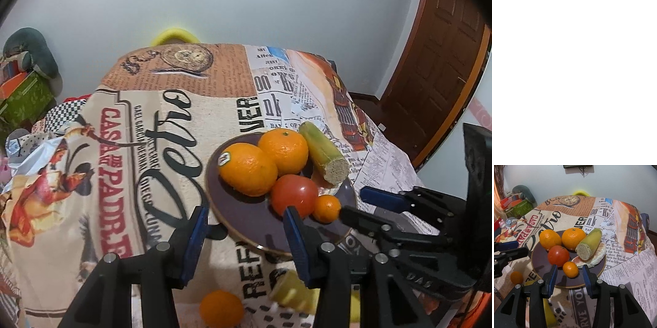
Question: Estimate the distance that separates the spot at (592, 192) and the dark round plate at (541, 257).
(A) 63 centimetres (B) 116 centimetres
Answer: B

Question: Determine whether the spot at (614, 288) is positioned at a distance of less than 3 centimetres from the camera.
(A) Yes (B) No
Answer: B

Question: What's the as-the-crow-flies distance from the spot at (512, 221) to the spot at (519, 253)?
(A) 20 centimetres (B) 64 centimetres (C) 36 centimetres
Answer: B

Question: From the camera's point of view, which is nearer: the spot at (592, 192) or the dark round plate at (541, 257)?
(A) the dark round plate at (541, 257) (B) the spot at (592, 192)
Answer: A

